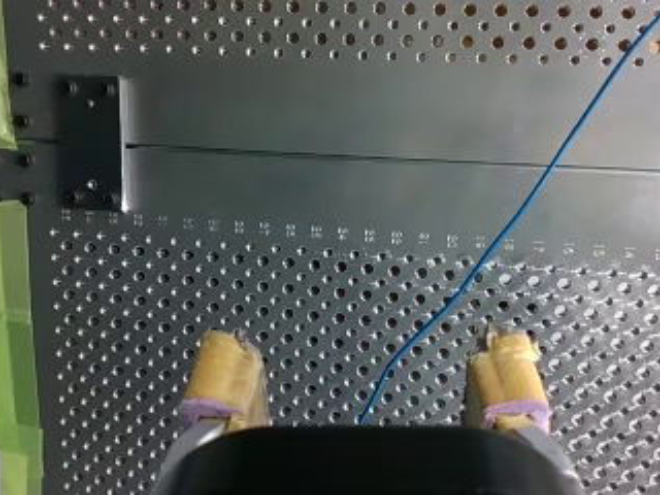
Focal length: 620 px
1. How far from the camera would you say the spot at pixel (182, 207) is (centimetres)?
47.6 cm.
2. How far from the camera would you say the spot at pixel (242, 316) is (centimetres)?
48.1 cm.
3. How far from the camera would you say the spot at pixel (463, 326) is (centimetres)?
44.8 cm.
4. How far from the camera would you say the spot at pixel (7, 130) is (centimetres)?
49.2 cm.
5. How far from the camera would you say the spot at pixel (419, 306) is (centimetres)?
45.2 cm.
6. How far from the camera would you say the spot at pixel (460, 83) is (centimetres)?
42.0 cm.
